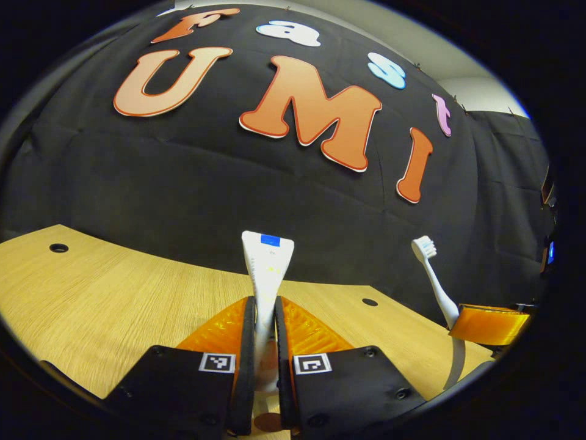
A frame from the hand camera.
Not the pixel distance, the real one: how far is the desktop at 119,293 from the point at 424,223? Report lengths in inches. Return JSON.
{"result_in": 40.9}
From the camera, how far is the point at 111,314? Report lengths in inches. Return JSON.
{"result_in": 6.2}
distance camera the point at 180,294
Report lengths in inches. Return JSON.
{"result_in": 12.1}
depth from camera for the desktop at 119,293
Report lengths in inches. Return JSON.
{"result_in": 8.5}
